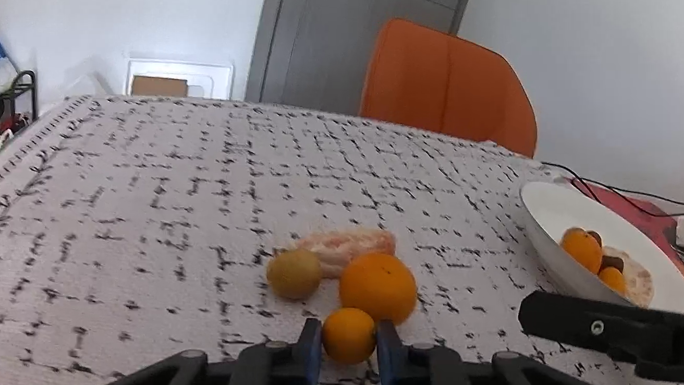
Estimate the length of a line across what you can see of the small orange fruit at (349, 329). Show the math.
True span ≈ 2.2 cm
Edge pixels: (349, 308), (349, 364)
Span in pixels = 364 - 308 = 56 px
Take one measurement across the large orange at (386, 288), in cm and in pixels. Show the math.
True span ≈ 3.8 cm
Edge pixels: (344, 269), (416, 303)
Span in pixels = √((416 - 344)² + (303 - 269)²) = 80 px
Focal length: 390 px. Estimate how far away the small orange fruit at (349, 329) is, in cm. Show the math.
Distance = focal length · true span / span in pixels = 390 · 2.2 / 56 = 15.3 cm
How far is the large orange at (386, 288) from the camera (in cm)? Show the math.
Distance = focal length · true span / span in pixels = 390 · 3.8 / 80 = 18.5 cm
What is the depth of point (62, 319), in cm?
13.6
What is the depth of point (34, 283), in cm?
14.3
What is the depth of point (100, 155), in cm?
25.9
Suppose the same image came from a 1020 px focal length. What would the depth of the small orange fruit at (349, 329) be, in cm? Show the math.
Distance = focal length · true span / span in pixels = 1020 · 2.2 / 56 = 40.1 cm
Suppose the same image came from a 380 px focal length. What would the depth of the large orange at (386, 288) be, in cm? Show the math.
Distance = focal length · true span / span in pixels = 380 · 3.8 / 80 = 18.1 cm
